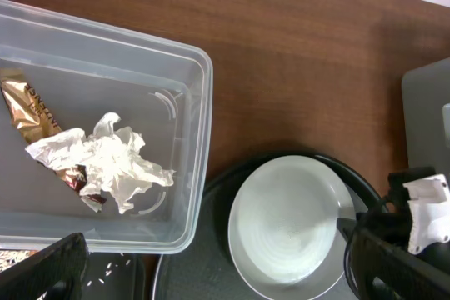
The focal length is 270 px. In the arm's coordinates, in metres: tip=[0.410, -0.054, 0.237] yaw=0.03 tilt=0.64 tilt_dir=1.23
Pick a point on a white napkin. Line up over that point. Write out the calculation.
White napkin: at (122, 174)
Spot straight below the gripper: (168, 204)
Gap right in the picture ≈ -0.051 m
Gap up in the picture ≈ 0.034 m
Picture right, in the arm's axes = (cos(yaw), sin(yaw)) = (cos(0.03), sin(0.03)) = (1.000, 0.030)
Picture up, in the arm's axes = (-sin(yaw), cos(yaw)) = (-0.030, 1.000)
Move = gap right × picture right + gap up × picture up = -0.051 × (1.000, 0.030) + 0.034 × (-0.030, 1.000) = (-0.052, 0.032) m
Target = tip + move = (0.410, -0.054) + (-0.052, 0.032) = (0.358, -0.022) m
Distance to move = √((-0.052)² + 0.032²) = 0.061 m
Lined up already (within 0.02 m)? 0.061 ≥ 0.02, so no
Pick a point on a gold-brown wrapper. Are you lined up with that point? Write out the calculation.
Gold-brown wrapper: at (34, 122)
Spot straight below the gripper: (168, 204)
Gap right in the picture ≈ -0.142 m
Gap up in the picture ≈ 0.087 m
Picture right, in the arm's axes = (cos(yaw), sin(yaw)) = (cos(0.03), sin(0.03)) = (1.000, 0.030)
Picture up, in the arm's axes = (-sin(yaw), cos(yaw)) = (-0.030, 1.000)
Move = gap right × picture right + gap up × picture up = -0.142 × (1.000, 0.030) + 0.087 × (-0.030, 1.000) = (-0.145, 0.083) m
Target = tip + move = (0.410, -0.054) + (-0.145, 0.083) = (0.265, 0.029) m
Distance to move = √((-0.145)² + 0.083²) = 0.167 m
Lined up (within 0.02 m)? 0.167 ≥ 0.02, so no
